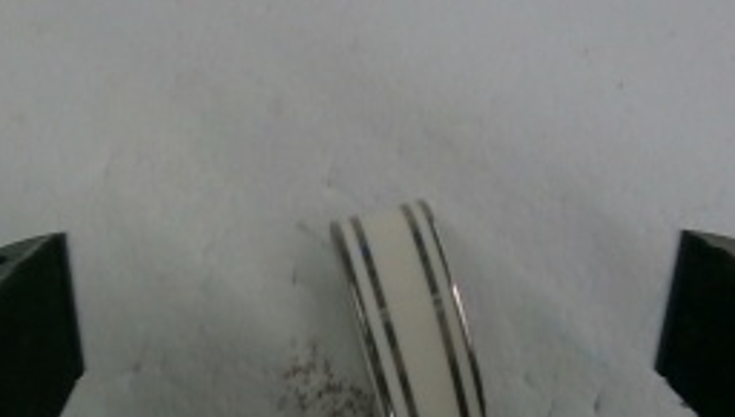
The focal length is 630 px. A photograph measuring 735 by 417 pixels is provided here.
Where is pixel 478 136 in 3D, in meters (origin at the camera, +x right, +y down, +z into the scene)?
(0.023, -0.015, 0.135)

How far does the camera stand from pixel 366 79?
137 millimetres

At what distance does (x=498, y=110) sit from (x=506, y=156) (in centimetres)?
1.1

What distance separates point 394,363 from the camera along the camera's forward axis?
0.110m

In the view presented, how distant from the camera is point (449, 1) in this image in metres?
0.144

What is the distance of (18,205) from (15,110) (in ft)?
0.072

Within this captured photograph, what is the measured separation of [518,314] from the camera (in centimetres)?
12.4

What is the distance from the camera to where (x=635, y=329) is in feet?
0.408

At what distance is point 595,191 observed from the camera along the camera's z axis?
0.133 meters

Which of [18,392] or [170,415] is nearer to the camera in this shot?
[18,392]

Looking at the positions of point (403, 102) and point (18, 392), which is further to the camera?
point (403, 102)

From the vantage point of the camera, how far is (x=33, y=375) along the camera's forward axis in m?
0.075

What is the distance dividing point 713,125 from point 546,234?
44 millimetres

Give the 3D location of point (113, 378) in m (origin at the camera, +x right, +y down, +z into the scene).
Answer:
(-0.049, 0.032, 0.114)

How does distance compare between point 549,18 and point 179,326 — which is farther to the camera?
point 549,18

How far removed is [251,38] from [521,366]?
8.9 cm

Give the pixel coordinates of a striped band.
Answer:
(426, 363)

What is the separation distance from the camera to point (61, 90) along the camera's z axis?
131 mm
